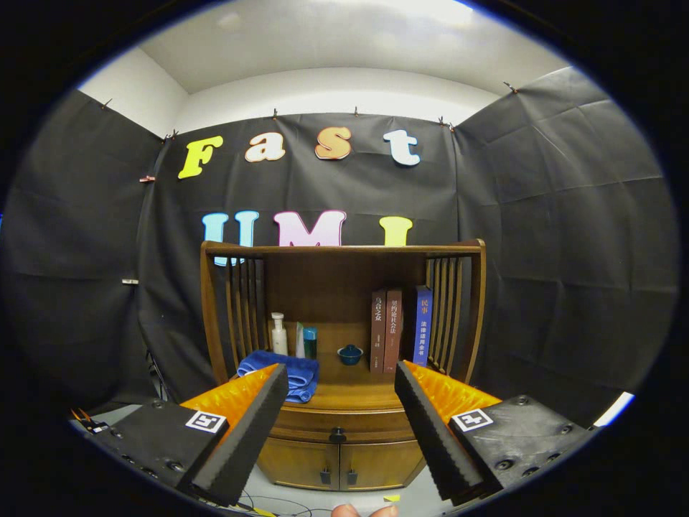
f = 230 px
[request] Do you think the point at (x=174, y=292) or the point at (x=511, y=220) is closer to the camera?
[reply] The point at (x=511, y=220) sits closer.
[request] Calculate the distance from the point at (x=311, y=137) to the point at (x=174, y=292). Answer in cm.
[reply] About 126.5 centimeters apart.
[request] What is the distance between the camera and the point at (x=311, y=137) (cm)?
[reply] It's about 119.7 centimeters away.
